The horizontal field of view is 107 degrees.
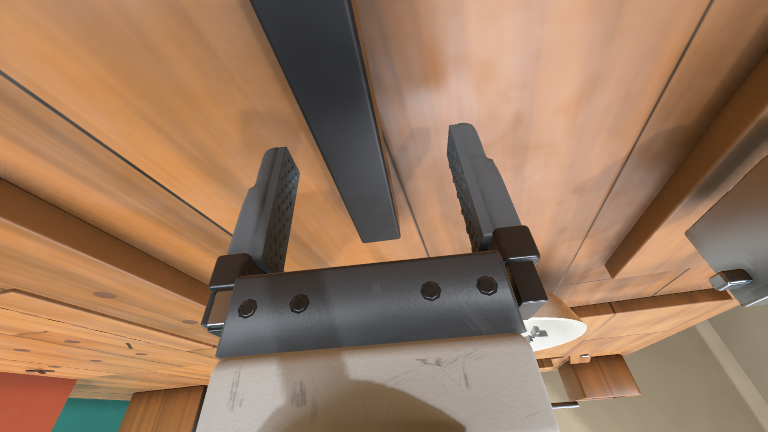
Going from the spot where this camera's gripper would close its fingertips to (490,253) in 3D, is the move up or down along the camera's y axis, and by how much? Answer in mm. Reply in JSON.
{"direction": "down", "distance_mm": 39}

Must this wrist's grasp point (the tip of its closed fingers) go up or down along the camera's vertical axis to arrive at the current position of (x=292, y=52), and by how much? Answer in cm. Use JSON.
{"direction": "up", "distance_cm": 2.3}

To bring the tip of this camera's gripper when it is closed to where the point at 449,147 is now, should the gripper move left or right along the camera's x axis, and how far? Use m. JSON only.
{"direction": "right", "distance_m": 0.034}

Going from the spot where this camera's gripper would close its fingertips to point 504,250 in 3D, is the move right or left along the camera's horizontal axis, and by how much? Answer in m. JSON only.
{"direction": "right", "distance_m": 0.040}

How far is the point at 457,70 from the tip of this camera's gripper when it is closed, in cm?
5.3

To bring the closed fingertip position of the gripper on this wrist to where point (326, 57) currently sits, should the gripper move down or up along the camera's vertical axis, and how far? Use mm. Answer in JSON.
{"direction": "up", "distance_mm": 22}

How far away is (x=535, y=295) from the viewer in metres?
0.07

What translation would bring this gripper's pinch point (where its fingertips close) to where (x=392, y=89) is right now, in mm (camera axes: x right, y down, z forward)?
(10, -30, 6)

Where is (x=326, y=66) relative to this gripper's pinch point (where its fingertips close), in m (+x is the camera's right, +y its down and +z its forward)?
(-0.013, -0.020, -0.032)

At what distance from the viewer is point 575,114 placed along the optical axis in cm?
14.9

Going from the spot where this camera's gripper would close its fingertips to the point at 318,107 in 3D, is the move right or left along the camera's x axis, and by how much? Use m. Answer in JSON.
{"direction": "left", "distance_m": 0.018}

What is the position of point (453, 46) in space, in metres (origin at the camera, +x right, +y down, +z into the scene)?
(0.029, -0.071, 0.119)

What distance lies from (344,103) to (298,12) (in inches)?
1.24

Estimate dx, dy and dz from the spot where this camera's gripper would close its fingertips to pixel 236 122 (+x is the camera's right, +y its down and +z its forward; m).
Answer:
(-0.067, -0.017, 0.015)

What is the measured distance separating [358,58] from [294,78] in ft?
0.08

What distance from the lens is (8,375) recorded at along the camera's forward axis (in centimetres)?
55.4

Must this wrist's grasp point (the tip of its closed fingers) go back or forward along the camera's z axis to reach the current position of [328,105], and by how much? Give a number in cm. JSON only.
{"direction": "back", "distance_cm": 2.0}

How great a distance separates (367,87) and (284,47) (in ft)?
0.10

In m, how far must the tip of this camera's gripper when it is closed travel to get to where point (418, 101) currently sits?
0.04

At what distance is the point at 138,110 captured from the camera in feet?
0.44
